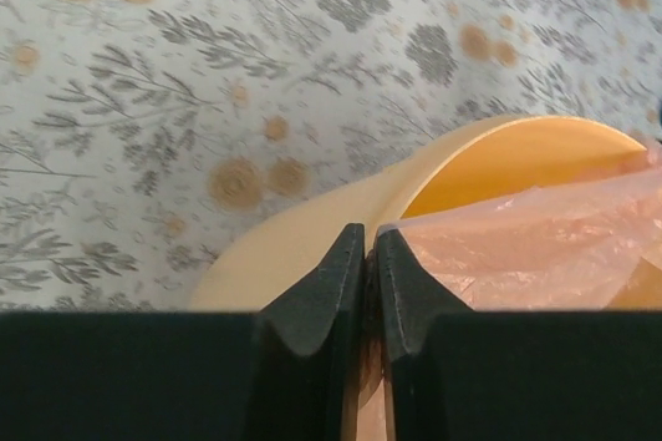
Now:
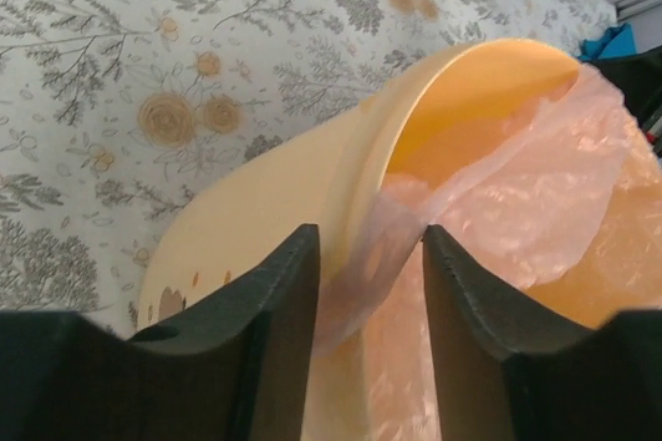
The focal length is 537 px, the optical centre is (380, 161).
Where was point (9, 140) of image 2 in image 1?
[93, 211]
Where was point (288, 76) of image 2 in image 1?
[354, 135]
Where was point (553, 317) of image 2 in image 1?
on the gripper
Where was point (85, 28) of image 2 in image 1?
[163, 102]
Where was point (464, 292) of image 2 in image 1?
on the gripper
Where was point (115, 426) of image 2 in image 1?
on the gripper
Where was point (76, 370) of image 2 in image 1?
on the gripper
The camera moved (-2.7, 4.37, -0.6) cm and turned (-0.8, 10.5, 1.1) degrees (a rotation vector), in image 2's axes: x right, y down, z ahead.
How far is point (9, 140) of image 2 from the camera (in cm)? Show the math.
Same point in image 1: (93, 211)
Lens distortion: small
Without the rotation = (93, 211) rotated by (0.8, -10.5, -1.1) degrees = (-47, 217)
Shift in y = 217 - 140 = 77 px
Pixels from centre = 217 - 161 = 56 px
Depth = (focal length · move down - pixels from centre · move ahead) / shift = (537 · 4.37 - 56 · (-0.6)) / 77 = (2346.69 - (-33.6)) / 77 = 2380.29 / 77 = 30.9 cm
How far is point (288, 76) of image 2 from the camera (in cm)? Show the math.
Same point in image 1: (354, 135)
Lens distortion: small
Without the rotation = (354, 135) rotated by (0.8, -10.5, -1.1) degrees = (253, 128)
Shift in y = 128 - 76 = 52 px
Pixels from centre = 128 - 161 = -33 px
Depth = (focal length · move down - pixels from centre · move ahead) / shift = (537 · 4.37 - (-33) · (-0.6)) / 52 = (2346.69 - 19.8) / 52 = 2326.89 / 52 = 44.7 cm
